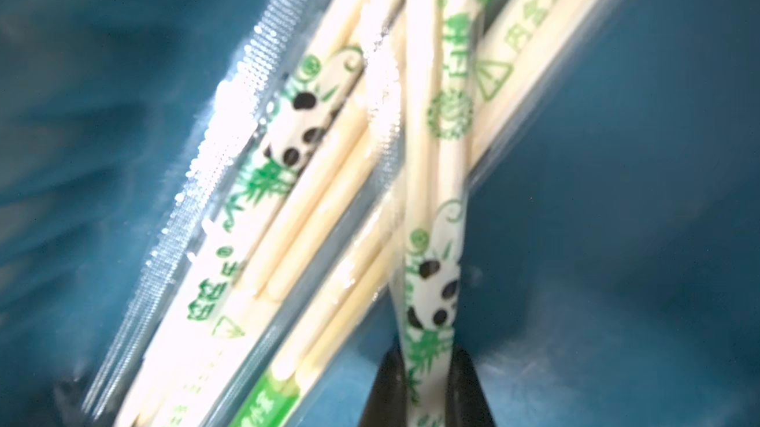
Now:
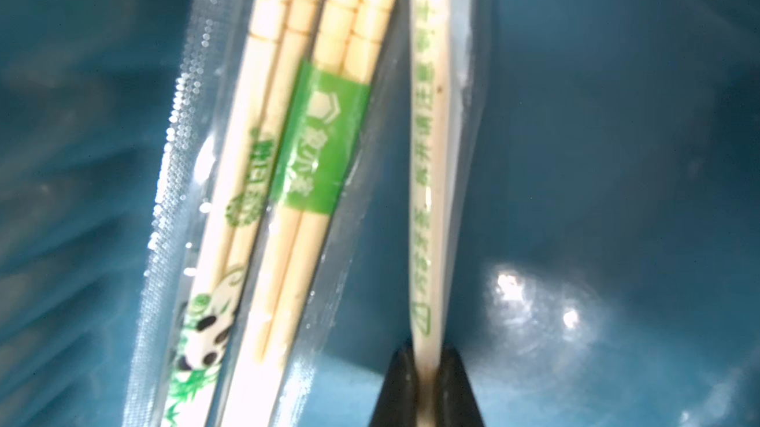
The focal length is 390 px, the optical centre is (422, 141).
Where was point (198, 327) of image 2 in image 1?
[296, 102]
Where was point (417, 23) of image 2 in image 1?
out of view
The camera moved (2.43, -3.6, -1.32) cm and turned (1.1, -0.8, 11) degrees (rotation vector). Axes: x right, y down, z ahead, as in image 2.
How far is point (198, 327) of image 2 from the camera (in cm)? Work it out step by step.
Same point in image 1: (296, 102)
Lens distortion: small, but non-square pixels can throw off triangulation
Estimated depth ≈ 7.9 cm
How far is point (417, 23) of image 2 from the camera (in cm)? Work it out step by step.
Same point in image 1: out of view, so can't triangulate
Estimated depth ≈ 6.6 cm
